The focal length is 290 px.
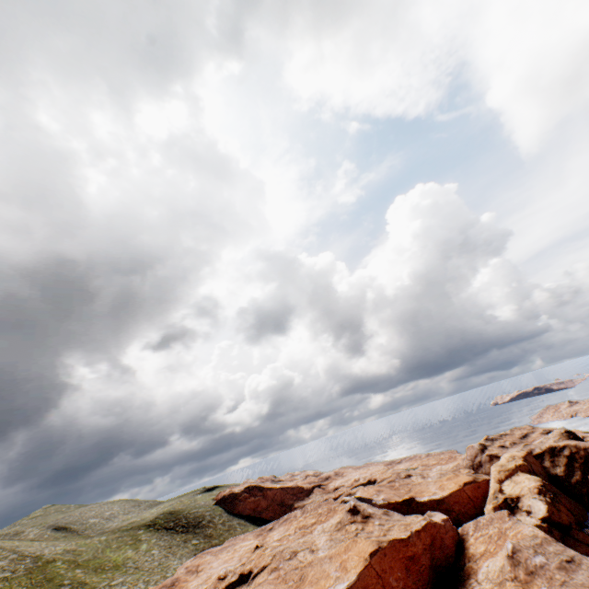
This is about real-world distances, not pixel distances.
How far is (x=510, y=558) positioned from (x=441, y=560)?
487 inches

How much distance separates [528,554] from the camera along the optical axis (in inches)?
1315

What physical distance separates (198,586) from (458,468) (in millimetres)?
64637

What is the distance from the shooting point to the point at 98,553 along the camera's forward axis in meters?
58.1

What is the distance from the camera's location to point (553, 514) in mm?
46250

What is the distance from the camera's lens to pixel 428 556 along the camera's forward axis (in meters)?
41.4

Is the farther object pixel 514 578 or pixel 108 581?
pixel 108 581

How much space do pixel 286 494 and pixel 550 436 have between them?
63024 millimetres

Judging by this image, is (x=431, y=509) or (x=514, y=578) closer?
(x=514, y=578)

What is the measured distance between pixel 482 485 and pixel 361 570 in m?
36.5

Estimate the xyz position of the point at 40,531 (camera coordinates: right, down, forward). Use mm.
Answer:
(-65939, 61408, 76312)

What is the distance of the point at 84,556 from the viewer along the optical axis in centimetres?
5706

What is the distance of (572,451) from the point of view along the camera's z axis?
56031 millimetres

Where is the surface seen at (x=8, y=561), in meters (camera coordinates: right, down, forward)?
(-52.43, 49.05, 54.03)

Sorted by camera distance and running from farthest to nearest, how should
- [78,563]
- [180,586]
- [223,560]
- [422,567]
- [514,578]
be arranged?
[78,563] > [223,560] > [180,586] > [422,567] > [514,578]

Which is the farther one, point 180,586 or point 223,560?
point 223,560

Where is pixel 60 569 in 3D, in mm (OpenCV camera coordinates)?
(-41853, 49089, 52625)

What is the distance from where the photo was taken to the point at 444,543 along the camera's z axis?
4425 centimetres

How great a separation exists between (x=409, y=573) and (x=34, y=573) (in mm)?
62471

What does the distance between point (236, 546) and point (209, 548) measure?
6.86 metres

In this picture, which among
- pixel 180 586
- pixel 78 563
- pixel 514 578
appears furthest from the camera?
pixel 78 563

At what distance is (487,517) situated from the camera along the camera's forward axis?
44.7m

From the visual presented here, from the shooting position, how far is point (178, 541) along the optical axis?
60656mm
